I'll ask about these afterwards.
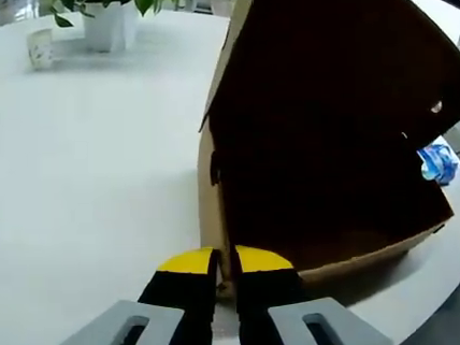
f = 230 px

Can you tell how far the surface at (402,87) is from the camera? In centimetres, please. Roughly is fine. 18 cm
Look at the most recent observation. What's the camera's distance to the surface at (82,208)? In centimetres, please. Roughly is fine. 19 cm
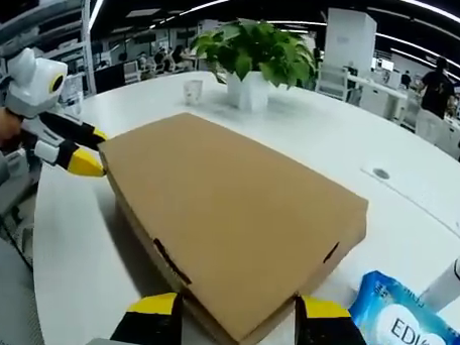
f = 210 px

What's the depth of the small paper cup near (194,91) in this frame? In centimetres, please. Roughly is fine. 69 cm
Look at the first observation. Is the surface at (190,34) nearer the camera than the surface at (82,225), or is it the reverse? the surface at (82,225)
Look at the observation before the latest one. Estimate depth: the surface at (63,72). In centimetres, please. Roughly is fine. 34 cm
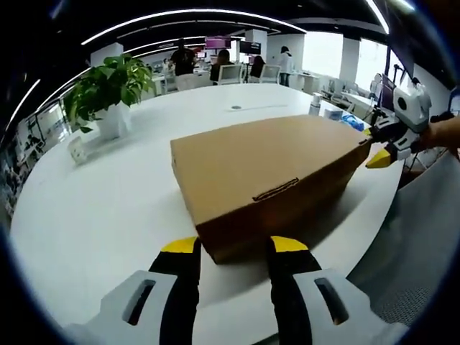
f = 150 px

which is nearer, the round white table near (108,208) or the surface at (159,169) the round white table near (108,208)
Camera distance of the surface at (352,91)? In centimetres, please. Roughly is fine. 277 cm
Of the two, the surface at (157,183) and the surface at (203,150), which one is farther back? the surface at (157,183)
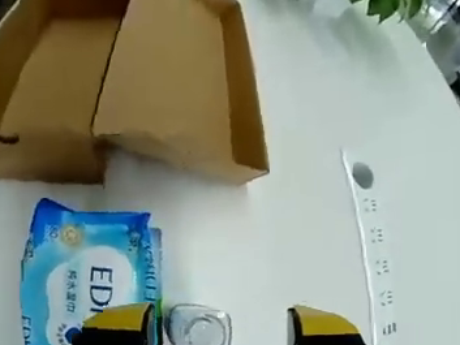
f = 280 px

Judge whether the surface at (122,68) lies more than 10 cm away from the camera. yep
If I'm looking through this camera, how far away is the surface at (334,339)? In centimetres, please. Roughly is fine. 7 cm
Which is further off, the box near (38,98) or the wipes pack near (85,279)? the box
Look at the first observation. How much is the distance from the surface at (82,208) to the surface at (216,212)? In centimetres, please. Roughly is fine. 15 cm
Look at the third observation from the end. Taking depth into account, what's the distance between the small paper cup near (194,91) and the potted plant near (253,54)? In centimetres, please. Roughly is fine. 25 cm
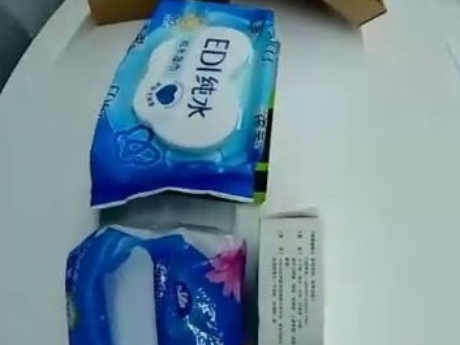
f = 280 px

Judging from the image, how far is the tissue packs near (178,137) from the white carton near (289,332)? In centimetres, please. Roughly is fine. 12 cm
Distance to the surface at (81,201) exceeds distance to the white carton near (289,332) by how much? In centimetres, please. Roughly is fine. 9 cm
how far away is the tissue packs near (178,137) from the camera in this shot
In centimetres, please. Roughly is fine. 16 cm
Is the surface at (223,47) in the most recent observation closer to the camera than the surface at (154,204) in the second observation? nope
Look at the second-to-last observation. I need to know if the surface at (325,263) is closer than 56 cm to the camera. yep
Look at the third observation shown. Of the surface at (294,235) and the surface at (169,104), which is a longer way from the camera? the surface at (169,104)
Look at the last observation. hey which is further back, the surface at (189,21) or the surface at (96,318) the surface at (189,21)
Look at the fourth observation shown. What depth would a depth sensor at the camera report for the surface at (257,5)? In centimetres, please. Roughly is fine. 48 cm
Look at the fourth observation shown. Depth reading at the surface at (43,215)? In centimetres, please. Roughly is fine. 18 cm
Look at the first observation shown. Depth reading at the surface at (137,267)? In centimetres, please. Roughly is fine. 18 cm
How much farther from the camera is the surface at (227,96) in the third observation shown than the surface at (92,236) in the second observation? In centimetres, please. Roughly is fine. 49 cm
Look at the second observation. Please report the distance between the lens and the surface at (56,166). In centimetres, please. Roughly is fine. 40 cm
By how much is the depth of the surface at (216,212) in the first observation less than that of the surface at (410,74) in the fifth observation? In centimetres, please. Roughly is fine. 10 cm
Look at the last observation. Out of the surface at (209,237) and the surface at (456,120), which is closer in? the surface at (209,237)
